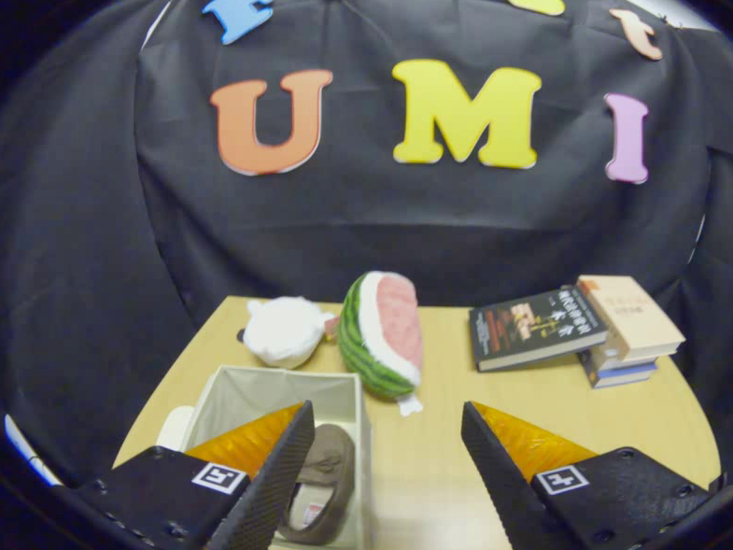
Question: The brown shoe located at (327, 482) is how far from the camera, in inches? Round it.
Answer: 12 inches

Question: The wooden table located at (542, 402) is how far from the camera, in inches? Round it.
Answer: 16 inches

Question: The watermelon-slice plush located at (383, 334) is how far from the camera, in inches? Round it.
Answer: 18 inches

Question: The open fabric storage box located at (234, 391) is how far from the camera, in inches? Round it.
Answer: 15 inches

Question: The white plush toy located at (285, 331) is how far from the camera, in inches? Round it.
Answer: 21 inches

